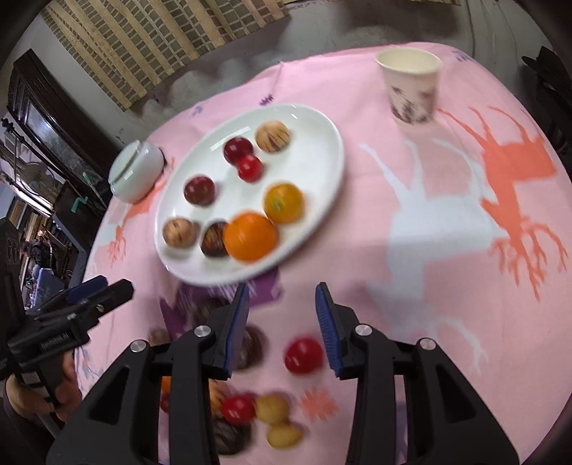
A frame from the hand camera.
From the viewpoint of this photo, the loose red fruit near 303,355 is 0.139 meters away.
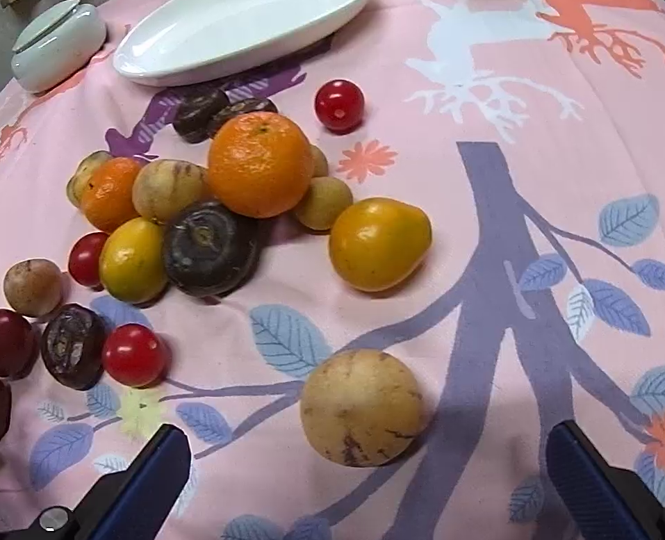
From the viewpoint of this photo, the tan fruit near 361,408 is 0.129 meters away.
